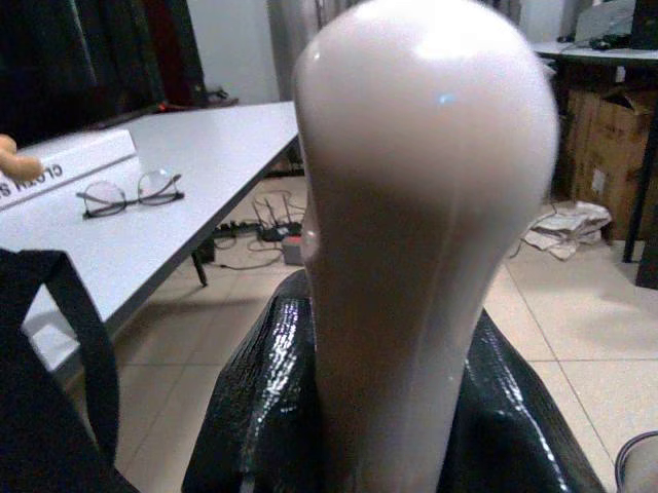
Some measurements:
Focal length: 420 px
The scene depth at point x=518, y=365 is 6.3 cm.
Measured in 3D, the distance from point x=121, y=207 to point x=518, y=365 is 55.2 cm.
Along the camera's viewing axis, point x=93, y=235 is 45.7 cm out.
